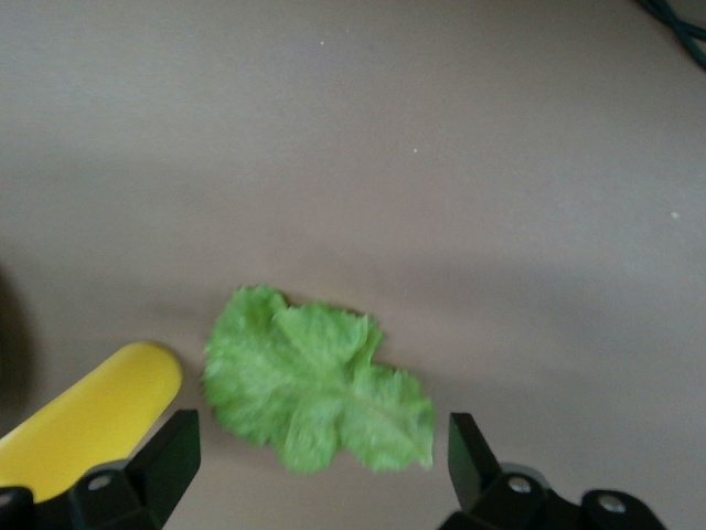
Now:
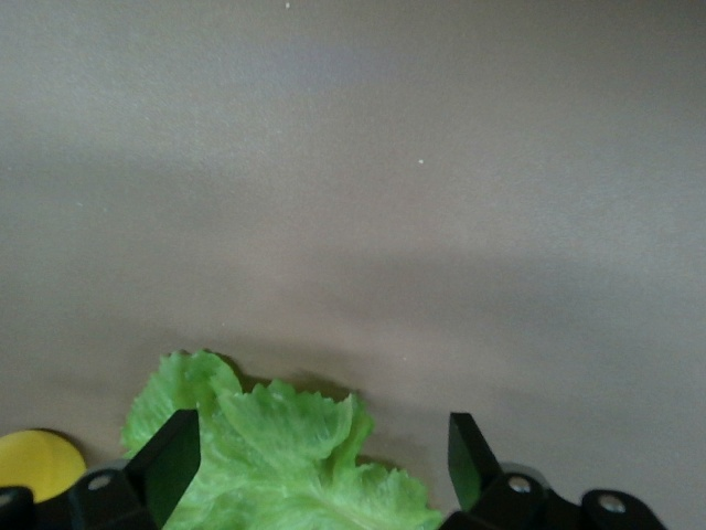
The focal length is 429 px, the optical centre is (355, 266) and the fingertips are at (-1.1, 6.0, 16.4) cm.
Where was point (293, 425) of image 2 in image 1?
[327, 334]
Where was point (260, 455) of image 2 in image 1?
[304, 356]
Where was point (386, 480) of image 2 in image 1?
[392, 378]
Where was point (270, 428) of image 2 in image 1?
[312, 335]
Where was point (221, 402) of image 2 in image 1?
[277, 318]
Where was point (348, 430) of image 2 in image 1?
[365, 339]
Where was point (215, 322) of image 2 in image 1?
[271, 268]
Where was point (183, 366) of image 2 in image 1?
[249, 296]
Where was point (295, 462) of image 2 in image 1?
[328, 362]
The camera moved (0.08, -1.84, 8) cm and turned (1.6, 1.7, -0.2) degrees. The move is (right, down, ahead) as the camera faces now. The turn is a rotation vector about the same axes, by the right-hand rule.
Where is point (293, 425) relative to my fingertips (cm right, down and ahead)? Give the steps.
In image 1: (327, 334)
Lens distortion: small
Without the rotation = (327, 334) rotated by (-1.6, -1.7, 0.2) degrees = (314, 346)
Disparity in y = 346 − 425 = -79 px
Pixels from centre = 346 − 266 = 80 px
Depth = (focal length × move down − pixels from centre × move ahead) / disparity = (429 × (-1.84) − 80 × 8) / (-79) = (-789.36 − 640) / (-79) = -1429.36 / (-79) = 18.1 cm
Right of the camera = (x − centre x) × depth / focal length = (293 − 355) × 18.1 / 429 = -2.6 cm
Down from the camera = (y − centre y) × depth / focal length = (425 − 266) × 18.1 / 429 = 6.7 cm
From the fingertips = (right, down, depth) − fingertips = (-2.6, 6.7, 18.1) − (-1.1, 6.0, 16.4) = (-1.5, 0.7, 1.7) cm
Is that point where the fingertips would close? no
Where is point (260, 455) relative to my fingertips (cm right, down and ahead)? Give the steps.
In image 1: (304, 356)
Lens distortion: small
Without the rotation = (304, 356) rotated by (-1.6, -1.7, 0.2) degrees = (290, 369)
Disparity in y = 369 − 455 = -86 px
Pixels from centre = 369 − 266 = 103 px
Depth = (focal length × move down − pixels from centre × move ahead) / disparity = (429 × (-1.84) − 103 × 8) / (-86) = (-789.36 − 824) / (-86) = -1613.36 / (-86) = 18.8 cm
Right of the camera = (x − centre x) × depth / focal length = (260 − 355) × 18.8 / 429 = -4.2 cm
Down from the camera = (y − centre y) × depth / focal length = (455 − 266) × 18.8 / 429 = 8.3 cm
From the fingertips = (right, down, depth) − fingertips = (-4.2, 8.3, 18.8) − (-1.1, 6.0, 16.4) = (-3.1, 2.3, 2.4) cm
Is that point where the fingertips would close? no
